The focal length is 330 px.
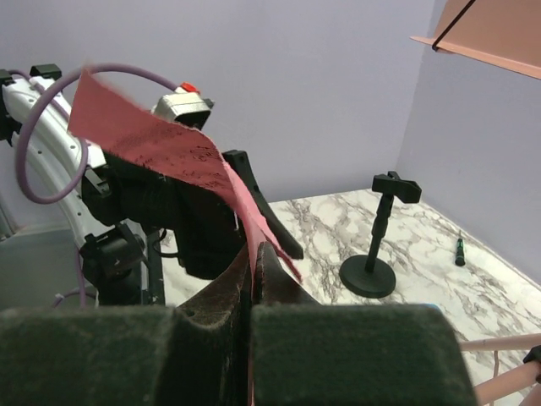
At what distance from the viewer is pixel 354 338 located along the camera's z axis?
0.032 metres

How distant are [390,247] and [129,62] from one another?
2.226ft

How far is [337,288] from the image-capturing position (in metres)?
0.638

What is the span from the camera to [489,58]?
203mm

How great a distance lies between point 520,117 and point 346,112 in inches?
15.04

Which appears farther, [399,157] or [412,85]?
[399,157]

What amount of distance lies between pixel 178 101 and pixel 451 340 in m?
0.281

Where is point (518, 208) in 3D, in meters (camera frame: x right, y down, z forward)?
(0.523, 0.006, 0.698)

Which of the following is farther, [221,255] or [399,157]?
[399,157]

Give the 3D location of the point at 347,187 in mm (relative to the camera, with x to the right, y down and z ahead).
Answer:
(224, -55, 1008)

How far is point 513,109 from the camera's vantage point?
0.680 m

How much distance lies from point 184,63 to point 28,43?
0.907 feet

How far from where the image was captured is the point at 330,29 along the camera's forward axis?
0.756 meters

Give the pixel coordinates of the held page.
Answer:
(161,148)

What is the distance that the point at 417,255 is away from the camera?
726mm

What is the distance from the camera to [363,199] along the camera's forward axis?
926 millimetres

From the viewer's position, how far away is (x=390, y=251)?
0.737 meters

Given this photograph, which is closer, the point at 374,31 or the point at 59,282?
the point at 59,282
